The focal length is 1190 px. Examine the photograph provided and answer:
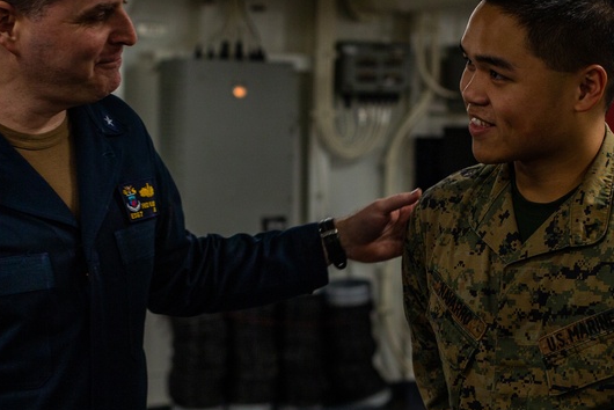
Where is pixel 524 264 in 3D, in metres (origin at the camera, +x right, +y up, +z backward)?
(0.34, -0.09, -1.88)

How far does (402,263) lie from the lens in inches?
85.4

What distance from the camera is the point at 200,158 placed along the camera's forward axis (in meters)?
6.95

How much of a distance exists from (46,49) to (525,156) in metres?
0.77

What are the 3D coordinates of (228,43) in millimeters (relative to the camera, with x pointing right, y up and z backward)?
(-478, 986, -7331)

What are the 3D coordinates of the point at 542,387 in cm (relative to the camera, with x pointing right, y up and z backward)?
(36, -28, -183)

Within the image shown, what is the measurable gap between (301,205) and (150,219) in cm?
569

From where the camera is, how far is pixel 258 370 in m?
6.87

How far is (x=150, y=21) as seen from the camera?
23.6ft

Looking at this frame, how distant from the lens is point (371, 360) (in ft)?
23.9

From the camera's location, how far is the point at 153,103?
279 inches

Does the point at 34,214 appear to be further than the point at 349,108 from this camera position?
No

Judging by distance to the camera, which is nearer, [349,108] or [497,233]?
[497,233]

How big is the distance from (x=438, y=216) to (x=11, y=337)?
2.45ft

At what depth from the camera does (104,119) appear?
2.11m

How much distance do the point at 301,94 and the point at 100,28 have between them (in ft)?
19.2

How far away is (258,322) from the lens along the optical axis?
22.7ft

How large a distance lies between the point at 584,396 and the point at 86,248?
0.81 metres

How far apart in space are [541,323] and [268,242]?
636 millimetres

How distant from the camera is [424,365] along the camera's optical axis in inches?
85.2

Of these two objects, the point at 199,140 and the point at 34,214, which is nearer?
the point at 34,214
